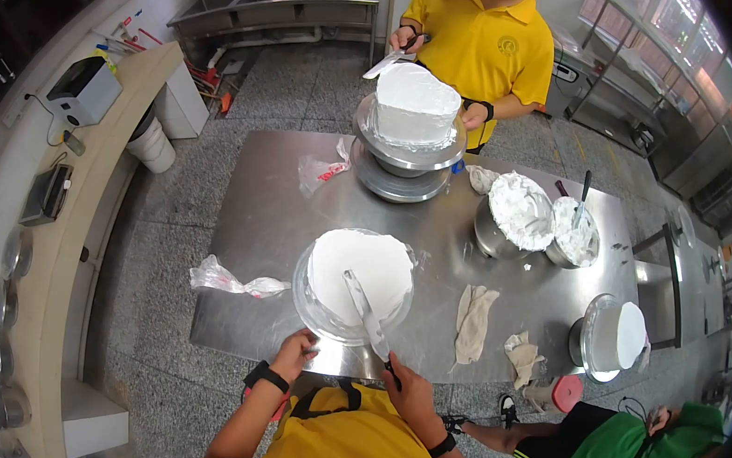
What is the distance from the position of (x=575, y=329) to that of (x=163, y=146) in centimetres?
248.4

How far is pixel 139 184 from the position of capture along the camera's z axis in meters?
1.60

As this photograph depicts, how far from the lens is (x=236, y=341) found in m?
0.69

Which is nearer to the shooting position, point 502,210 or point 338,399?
point 338,399

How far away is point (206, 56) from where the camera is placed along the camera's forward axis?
2007mm

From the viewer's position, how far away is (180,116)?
1.59 m

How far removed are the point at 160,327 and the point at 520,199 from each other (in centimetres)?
188.5

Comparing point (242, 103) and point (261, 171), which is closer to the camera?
point (261, 171)

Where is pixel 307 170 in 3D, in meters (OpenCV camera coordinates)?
(-0.175, -0.178, 0.844)

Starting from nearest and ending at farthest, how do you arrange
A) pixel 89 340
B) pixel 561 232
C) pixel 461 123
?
pixel 461 123 < pixel 561 232 < pixel 89 340

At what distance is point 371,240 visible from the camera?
1.999ft

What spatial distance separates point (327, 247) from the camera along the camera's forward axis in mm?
598

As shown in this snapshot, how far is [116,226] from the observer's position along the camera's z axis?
147.5cm

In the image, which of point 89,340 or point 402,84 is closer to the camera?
point 402,84

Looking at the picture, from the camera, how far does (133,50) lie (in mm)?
1191

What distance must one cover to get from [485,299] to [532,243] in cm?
21.8

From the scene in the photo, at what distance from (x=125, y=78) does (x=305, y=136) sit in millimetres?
1324

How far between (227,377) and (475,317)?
1.30 metres

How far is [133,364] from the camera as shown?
116.7cm

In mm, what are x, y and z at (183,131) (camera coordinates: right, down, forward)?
(-1300, -732, 1690)

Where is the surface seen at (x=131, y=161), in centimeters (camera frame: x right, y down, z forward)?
(-166.0, -51.5, 150.4)

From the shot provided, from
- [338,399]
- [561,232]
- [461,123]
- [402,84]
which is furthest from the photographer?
[561,232]

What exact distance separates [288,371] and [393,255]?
325mm
